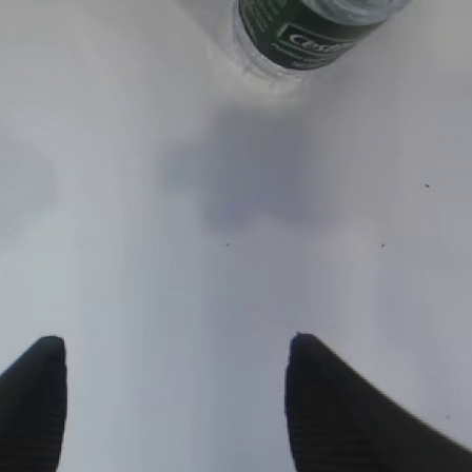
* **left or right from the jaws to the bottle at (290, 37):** Right.
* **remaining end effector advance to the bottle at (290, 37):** 128 millimetres.
